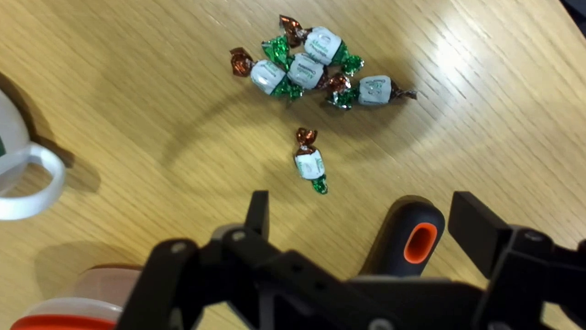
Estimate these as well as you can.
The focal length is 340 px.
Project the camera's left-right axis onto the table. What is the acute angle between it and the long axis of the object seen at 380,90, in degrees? 10
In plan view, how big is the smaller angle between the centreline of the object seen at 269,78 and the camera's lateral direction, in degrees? 31
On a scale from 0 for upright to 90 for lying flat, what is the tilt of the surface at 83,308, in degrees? 10
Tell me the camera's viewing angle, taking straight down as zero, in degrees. 25
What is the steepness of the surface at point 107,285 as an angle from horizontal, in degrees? 77
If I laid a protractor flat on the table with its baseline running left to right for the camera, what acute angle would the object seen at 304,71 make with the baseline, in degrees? 34
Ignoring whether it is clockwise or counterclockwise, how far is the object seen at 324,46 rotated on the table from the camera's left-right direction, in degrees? 25
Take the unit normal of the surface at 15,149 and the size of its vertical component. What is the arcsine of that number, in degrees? 6
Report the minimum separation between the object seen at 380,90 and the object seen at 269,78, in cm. 2.0
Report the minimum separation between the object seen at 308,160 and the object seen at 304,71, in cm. 3.3
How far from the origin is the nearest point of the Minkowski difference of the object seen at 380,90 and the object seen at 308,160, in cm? 2.7
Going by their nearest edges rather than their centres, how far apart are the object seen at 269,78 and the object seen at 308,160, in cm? 2.4
